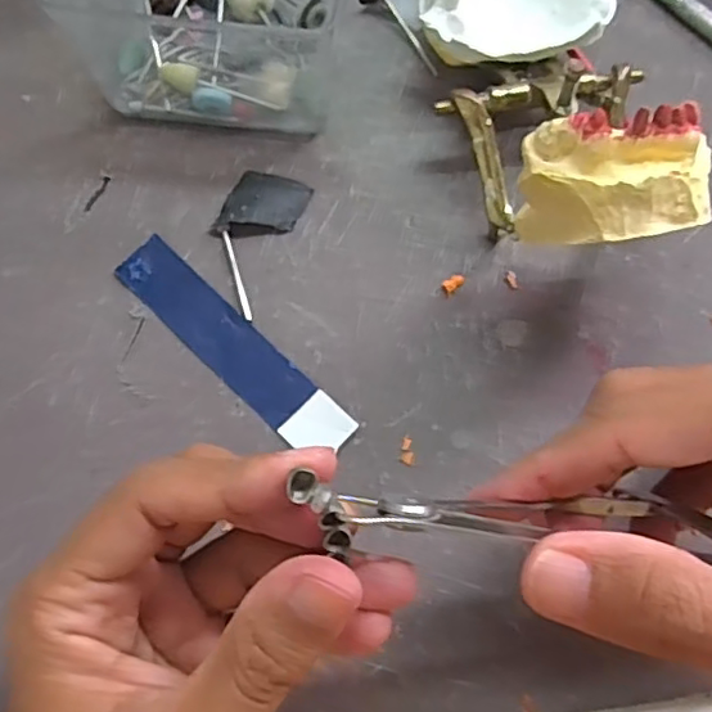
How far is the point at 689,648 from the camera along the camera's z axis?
0.133m

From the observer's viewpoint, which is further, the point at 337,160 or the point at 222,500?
the point at 337,160

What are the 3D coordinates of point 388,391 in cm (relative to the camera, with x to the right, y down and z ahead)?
(1.1, 1.2, 25.3)

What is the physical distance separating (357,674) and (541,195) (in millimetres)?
154

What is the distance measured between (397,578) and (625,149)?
0.129m

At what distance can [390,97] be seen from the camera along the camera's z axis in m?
0.292

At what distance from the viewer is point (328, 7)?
30.3 centimetres

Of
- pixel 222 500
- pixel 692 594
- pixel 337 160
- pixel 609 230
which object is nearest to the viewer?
pixel 692 594

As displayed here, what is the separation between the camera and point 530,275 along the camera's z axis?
26.8 cm

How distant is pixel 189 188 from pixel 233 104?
0.036 metres

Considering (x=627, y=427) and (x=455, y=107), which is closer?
(x=627, y=427)

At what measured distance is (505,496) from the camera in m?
0.179

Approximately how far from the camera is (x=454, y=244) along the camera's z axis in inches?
10.68

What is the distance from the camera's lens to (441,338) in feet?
0.850

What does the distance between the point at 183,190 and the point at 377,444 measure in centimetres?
12.2

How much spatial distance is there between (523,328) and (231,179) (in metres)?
0.123

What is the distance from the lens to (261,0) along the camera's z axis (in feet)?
0.937

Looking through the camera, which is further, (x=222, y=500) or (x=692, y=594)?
(x=222, y=500)

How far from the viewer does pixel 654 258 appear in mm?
273

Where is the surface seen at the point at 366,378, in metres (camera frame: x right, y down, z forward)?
(0.004, 0.008, 0.254)

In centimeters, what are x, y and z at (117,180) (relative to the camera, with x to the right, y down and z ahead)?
(-9.1, -6.7, 27.8)

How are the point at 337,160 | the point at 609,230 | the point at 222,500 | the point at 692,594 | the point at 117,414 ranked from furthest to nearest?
the point at 337,160 > the point at 117,414 > the point at 609,230 > the point at 222,500 > the point at 692,594

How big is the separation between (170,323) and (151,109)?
0.285 ft
